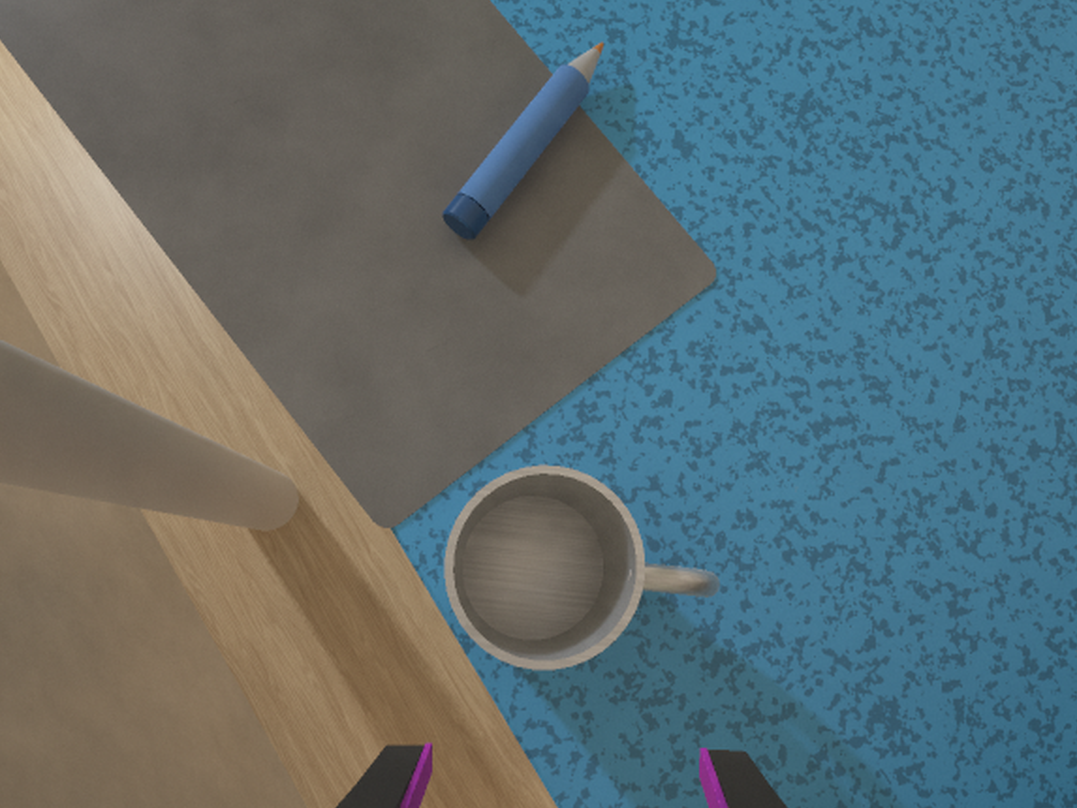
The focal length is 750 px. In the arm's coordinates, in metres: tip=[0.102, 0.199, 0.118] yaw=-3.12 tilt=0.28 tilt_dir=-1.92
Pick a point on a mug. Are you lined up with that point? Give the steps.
Mug: at (553, 568)
Spot straight below the gripper: (522, 650)
Error right in the picture ≈ 0.013 m
Error up in the picture ≈ 0.036 m
Picture right, in the arm's axes = (cos(yaw), sin(yaw)) = (cos(-3.12), sin(-3.12)) = (-1.000, -0.022)
Picture up, in the arm's axes = (-sin(yaw), cos(yaw)) = (0.022, -1.000)
Move = error right × picture right + error up × picture up = 0.013 × (-1.000, -0.022) + 0.036 × (0.022, -1.000) = (-0.012, -0.036) m
Goal = tip + move = (0.102, 0.199) + (-0.012, -0.036) = (0.090, 0.163) m
Length of the move = √((-0.012)² + (-0.036)²) = 0.038 m
Lined up (within 0.02 m)? 0.038 ≥ 0.02, so no
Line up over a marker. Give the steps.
Marker: at (521, 147)
Spot straight below the gripper: (522, 650)
Error right in the picture ≈ -0.009 m
Error up in the picture ≈ 0.231 m
Picture right, in the arm's axes = (cos(yaw), sin(yaw)) = (cos(-3.12), sin(-3.12)) = (-1.000, -0.022)
Picture up, in the arm's axes = (-sin(yaw), cos(yaw)) = (0.022, -1.000)
Move = error right × picture right + error up × picture up = -0.009 × (-1.000, -0.022) + 0.231 × (0.022, -1.000) = (0.014, -0.231) m
Goal = tip + move = (0.102, 0.199) + (0.014, -0.231) = (0.116, -0.032) m
Length of the move = √(0.014² + (-0.231)²) = 0.231 m
Lined up before moving (within 0.02 m)? 0.231 ≥ 0.02, so no
